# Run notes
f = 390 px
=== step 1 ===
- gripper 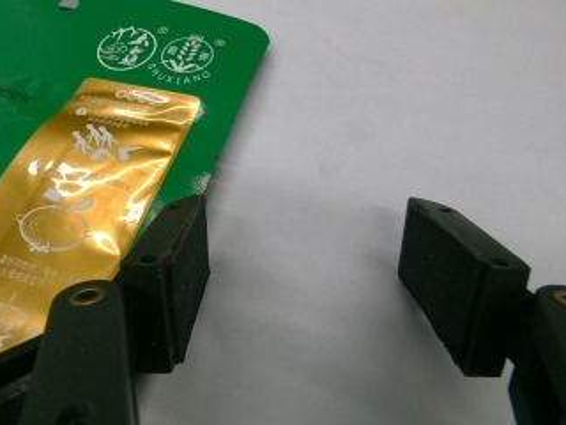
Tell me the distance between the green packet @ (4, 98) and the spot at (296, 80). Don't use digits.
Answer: Ninety-nine millimetres
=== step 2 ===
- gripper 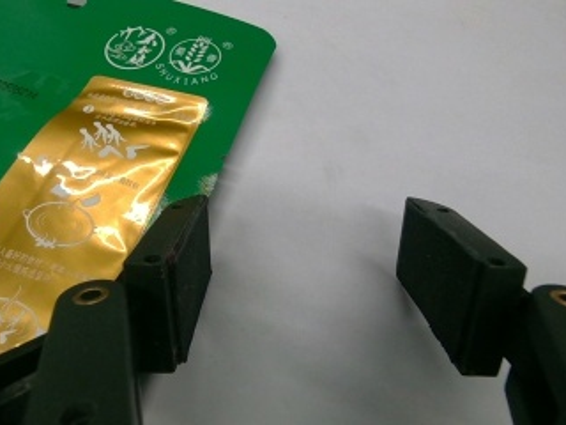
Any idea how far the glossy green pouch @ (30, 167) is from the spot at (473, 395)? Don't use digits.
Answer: One hundred thirty-two millimetres
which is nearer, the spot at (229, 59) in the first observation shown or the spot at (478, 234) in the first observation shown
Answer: The spot at (478, 234) in the first observation shown
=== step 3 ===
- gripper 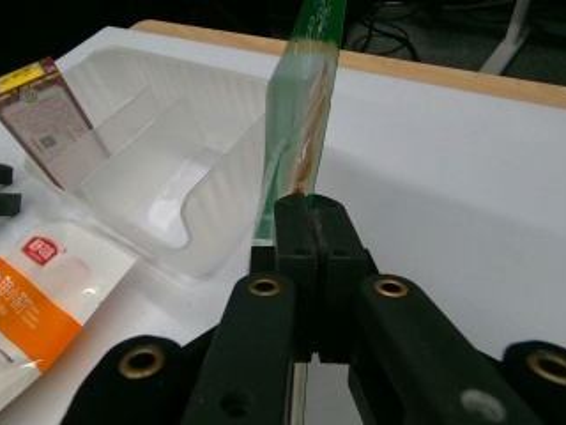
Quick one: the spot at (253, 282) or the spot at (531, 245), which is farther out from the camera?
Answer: The spot at (531, 245)
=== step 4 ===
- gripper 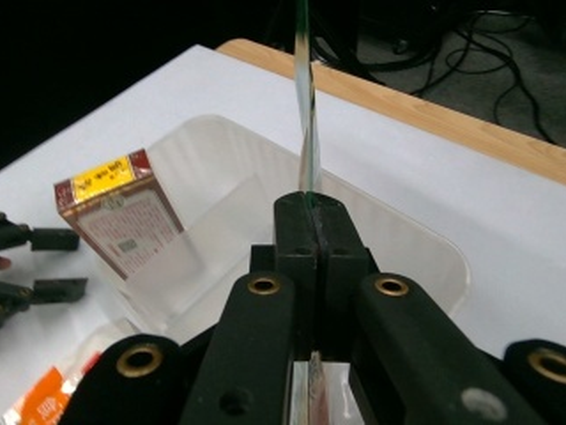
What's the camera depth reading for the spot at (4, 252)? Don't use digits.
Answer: Three hundred seventy-six millimetres
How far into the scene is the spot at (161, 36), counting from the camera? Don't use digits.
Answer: One thousand thirty-two millimetres
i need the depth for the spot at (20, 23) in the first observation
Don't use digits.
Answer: One hundred forty millimetres
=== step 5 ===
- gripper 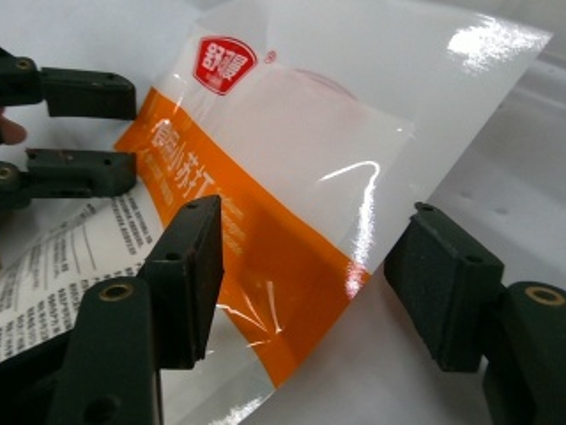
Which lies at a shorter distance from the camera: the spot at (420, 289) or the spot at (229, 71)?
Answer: The spot at (420, 289)
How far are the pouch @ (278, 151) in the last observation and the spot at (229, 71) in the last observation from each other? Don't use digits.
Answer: Forty-seven millimetres
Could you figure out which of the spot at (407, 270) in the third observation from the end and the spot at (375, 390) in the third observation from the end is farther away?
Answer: The spot at (407, 270) in the third observation from the end
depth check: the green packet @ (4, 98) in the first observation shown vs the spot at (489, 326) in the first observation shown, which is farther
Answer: The green packet @ (4, 98) in the first observation shown
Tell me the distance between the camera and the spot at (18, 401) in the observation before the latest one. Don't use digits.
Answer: Two hundred sixty-eight millimetres
